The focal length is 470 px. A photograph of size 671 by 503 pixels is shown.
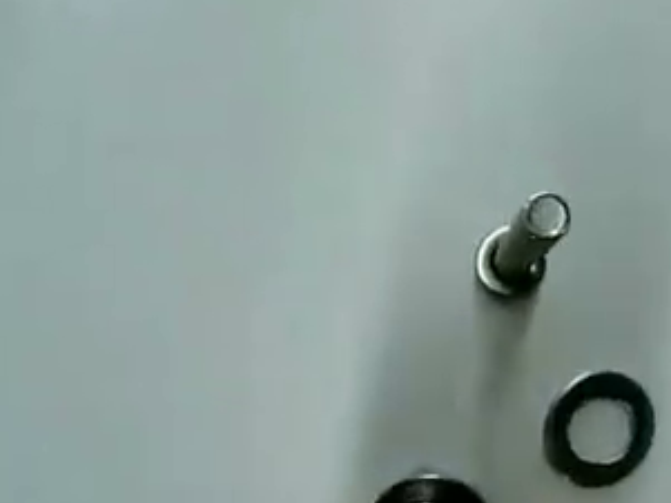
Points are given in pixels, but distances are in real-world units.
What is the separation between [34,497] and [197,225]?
0.488ft

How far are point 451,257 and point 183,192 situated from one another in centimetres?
10.0

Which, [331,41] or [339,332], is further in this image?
[331,41]

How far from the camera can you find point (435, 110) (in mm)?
155

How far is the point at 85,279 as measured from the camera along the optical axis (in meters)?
0.17

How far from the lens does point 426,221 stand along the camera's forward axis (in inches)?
5.82

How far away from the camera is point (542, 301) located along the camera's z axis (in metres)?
0.13

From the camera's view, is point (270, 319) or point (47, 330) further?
point (47, 330)

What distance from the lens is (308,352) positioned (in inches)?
5.80

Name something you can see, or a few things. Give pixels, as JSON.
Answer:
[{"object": "threaded stud", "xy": [524, 243]}, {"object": "flat ring washer", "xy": [598, 428]}]

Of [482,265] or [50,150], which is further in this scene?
[50,150]

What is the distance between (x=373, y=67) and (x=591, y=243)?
3.86 inches

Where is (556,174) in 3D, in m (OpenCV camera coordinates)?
(0.071, -0.027, 0.142)

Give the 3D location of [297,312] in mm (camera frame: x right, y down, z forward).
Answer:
(-12, 19, 151)

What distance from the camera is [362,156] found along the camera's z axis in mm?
157

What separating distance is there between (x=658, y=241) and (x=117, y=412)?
0.667 ft

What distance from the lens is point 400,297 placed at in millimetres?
145

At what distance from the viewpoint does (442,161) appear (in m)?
0.15
